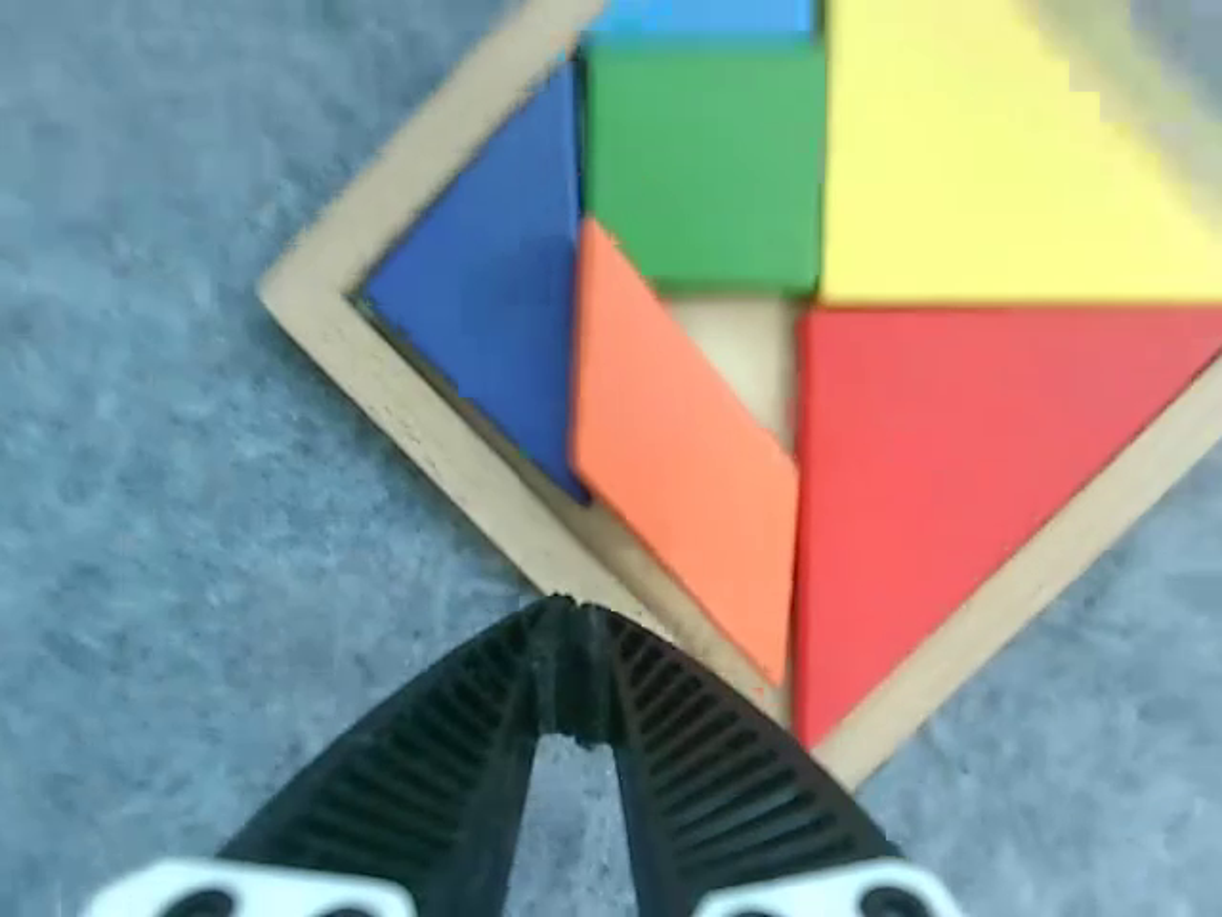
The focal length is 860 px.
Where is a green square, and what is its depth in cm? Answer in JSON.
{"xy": [707, 134], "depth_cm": 12.9}
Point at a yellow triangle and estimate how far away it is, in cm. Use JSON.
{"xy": [986, 180], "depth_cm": 13.0}
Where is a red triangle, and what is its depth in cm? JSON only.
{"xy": [951, 428], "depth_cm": 13.3}
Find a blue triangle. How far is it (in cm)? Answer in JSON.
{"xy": [478, 285], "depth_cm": 13.1}
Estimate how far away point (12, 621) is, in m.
0.145
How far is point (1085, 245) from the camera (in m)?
0.131
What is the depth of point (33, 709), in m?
0.145
